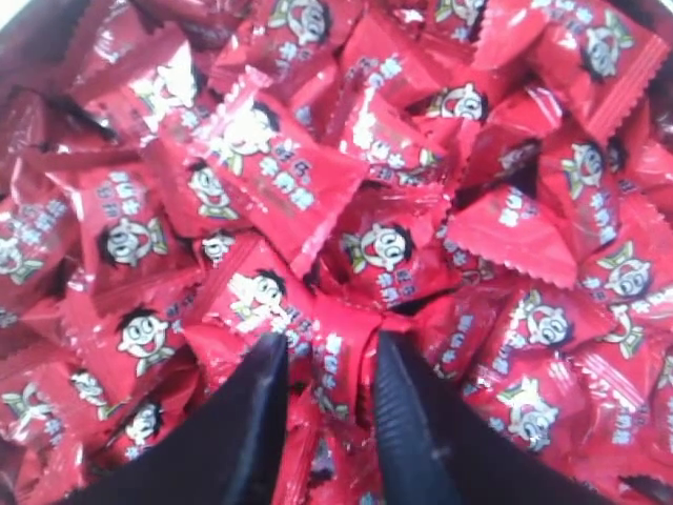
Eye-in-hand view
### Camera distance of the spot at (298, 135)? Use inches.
4.4 in.

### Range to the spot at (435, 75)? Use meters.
0.129 m.

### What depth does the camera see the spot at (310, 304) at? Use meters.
0.133 m.

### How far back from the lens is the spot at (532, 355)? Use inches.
5.5 in.

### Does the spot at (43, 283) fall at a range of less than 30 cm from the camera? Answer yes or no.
Yes.

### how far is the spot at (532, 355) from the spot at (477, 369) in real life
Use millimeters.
15 mm.

